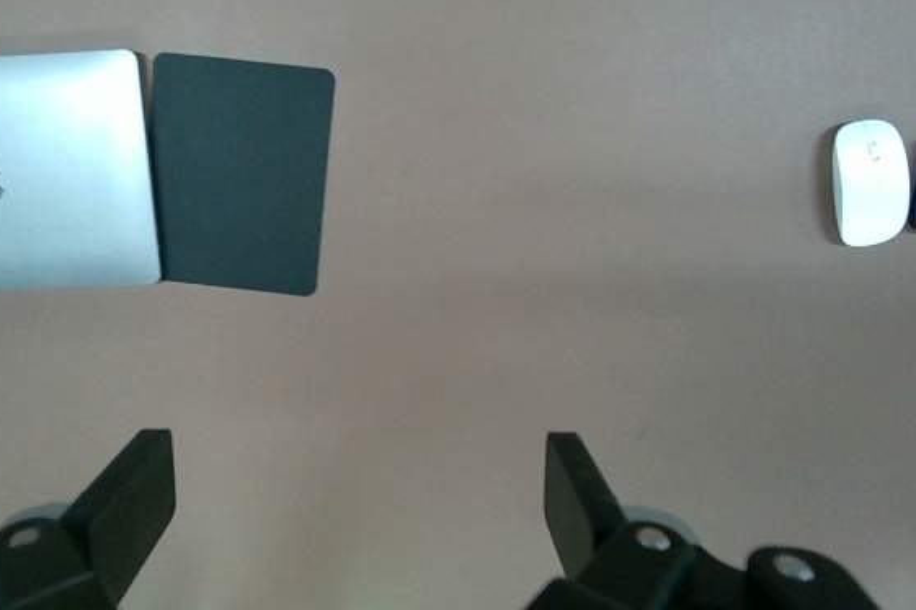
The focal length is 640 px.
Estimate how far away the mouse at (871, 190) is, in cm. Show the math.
Real size ≈ 10.9 cm
Edges: (867, 119), (875, 243)
Size in the image = √((875 − 867)² + (243 − 119)²) = 124 px
Depth = focal length × real size / size in the image = 640 × 10.9 / 124 = 56.3 cm
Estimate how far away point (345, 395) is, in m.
0.608
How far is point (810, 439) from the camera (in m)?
0.606
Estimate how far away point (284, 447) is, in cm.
61.8
